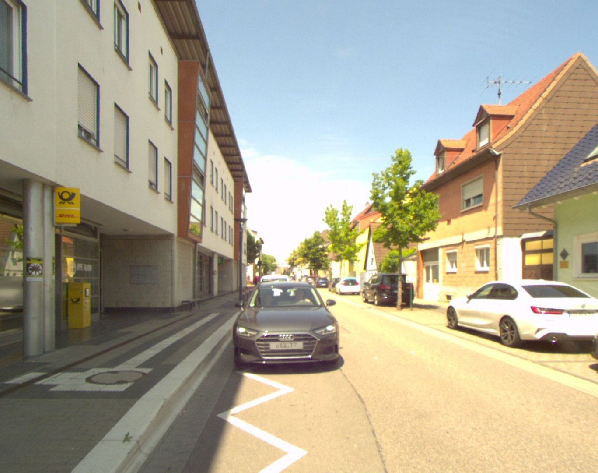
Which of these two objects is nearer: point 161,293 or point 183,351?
point 183,351

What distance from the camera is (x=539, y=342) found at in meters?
7.65

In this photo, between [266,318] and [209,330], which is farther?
[209,330]

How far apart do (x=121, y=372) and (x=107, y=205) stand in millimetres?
4658

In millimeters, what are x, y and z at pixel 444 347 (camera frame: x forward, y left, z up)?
(9295, -3421, -2631)

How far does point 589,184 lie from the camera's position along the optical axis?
11757 millimetres

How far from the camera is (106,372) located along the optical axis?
5995 millimetres

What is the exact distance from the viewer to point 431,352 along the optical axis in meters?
8.43

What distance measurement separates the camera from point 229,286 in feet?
114

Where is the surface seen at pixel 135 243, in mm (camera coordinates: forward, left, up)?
(15159, 6287, -305)

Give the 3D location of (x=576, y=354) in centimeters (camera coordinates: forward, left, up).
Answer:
(828, -579, -249)

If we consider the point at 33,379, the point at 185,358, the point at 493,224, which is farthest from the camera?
the point at 493,224

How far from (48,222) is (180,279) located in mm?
8888

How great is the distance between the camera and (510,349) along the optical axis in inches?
329

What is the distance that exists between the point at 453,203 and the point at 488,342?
529 inches

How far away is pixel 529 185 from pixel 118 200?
640 inches

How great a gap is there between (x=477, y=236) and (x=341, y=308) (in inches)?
288

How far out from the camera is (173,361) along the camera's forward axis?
274 inches

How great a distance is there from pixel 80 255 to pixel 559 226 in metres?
17.2

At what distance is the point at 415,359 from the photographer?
302 inches

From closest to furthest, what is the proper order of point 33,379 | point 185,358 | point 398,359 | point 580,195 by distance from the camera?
point 33,379 → point 185,358 → point 398,359 → point 580,195

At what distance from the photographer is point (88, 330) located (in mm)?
10371
